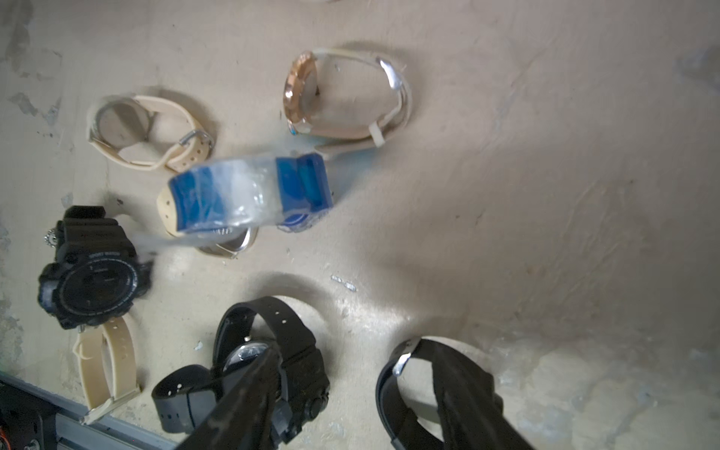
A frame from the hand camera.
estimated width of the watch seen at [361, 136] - 0.062 m
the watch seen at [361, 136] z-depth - 0.133 m
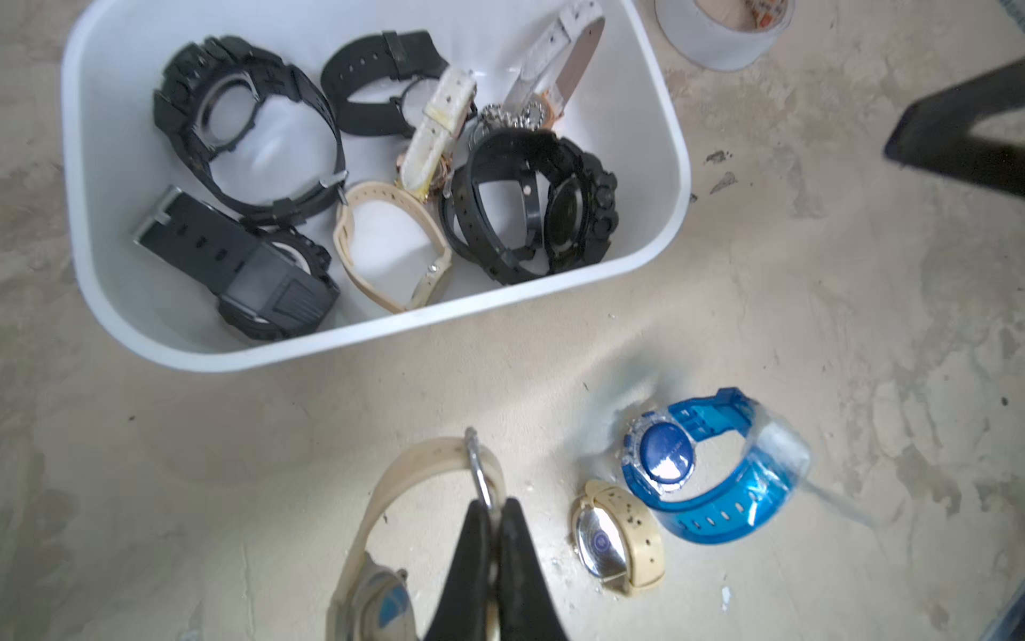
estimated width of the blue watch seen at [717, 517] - 0.059 m
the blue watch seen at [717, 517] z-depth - 0.134 m
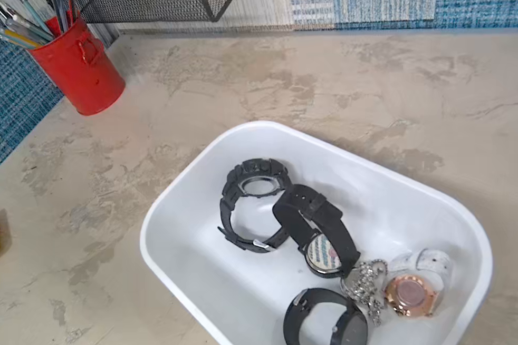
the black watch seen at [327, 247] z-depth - 0.298 m
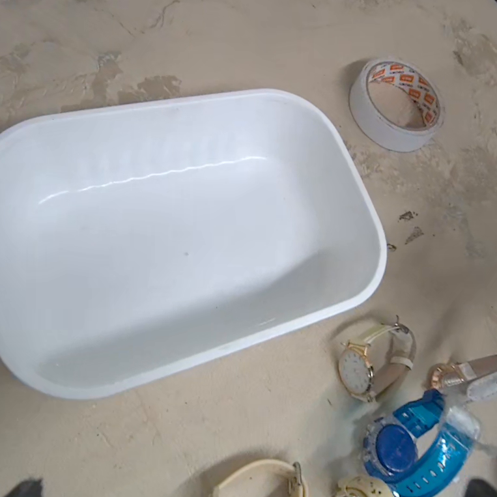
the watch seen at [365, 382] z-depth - 0.300 m
